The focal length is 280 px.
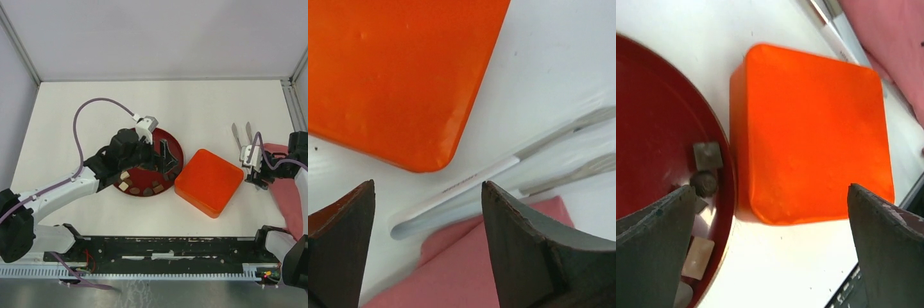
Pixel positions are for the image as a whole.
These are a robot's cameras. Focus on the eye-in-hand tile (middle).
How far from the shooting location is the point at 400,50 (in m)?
0.20

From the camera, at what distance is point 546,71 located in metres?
0.32

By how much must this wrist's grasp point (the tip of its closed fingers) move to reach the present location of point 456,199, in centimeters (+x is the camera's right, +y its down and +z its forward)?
(1.3, 2.8, 13.2)

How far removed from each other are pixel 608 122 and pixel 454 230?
0.23 m

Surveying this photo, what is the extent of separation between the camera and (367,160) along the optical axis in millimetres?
253

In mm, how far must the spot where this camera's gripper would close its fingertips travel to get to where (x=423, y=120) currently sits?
69

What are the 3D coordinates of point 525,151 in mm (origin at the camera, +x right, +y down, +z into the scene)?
(69, -3, 316)

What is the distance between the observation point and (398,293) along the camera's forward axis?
0.25 meters

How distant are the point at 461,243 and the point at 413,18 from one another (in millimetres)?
203

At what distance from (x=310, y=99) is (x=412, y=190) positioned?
13.4 centimetres

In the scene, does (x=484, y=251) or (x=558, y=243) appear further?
(x=484, y=251)

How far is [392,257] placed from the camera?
27.0 cm

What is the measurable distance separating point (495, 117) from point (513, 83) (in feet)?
0.14

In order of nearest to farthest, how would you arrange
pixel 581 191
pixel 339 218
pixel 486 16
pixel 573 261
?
pixel 573 261 < pixel 339 218 < pixel 486 16 < pixel 581 191

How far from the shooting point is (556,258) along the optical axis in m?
0.07

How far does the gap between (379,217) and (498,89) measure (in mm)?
180

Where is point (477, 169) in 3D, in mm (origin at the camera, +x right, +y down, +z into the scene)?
(16, 16, 298)

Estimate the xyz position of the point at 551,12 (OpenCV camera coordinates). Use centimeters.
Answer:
(9.6, -15.5, 31.5)

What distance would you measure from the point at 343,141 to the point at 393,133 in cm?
3.5

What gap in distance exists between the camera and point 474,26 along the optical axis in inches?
8.49

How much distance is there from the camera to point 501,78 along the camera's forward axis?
29.9cm

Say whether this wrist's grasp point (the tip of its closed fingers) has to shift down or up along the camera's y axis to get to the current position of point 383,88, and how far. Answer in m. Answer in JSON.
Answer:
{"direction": "up", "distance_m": 0.064}

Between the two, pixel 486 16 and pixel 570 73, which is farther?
pixel 570 73

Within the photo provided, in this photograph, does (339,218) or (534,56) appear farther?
(534,56)

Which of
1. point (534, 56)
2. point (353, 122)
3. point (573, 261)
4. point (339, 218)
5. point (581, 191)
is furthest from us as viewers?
point (581, 191)

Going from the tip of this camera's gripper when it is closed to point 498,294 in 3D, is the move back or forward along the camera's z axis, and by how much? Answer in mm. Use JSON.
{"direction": "back", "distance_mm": 29}

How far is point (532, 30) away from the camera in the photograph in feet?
1.01
